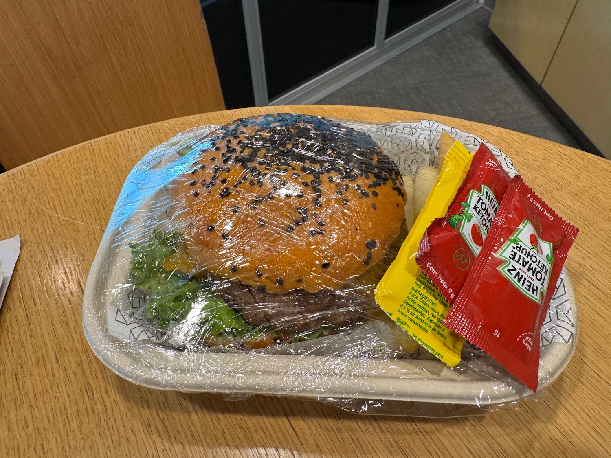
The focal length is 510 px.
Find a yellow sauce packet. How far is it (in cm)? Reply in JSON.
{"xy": [414, 283], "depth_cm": 21.5}
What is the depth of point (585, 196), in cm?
30.6
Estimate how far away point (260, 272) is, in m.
0.228
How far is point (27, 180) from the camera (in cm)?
32.5
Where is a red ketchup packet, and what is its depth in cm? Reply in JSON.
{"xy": [513, 281], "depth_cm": 21.5}
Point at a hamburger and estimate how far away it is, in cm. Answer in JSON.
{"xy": [275, 231], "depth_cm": 22.9}
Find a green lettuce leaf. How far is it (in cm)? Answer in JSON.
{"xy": [177, 289], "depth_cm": 24.1}
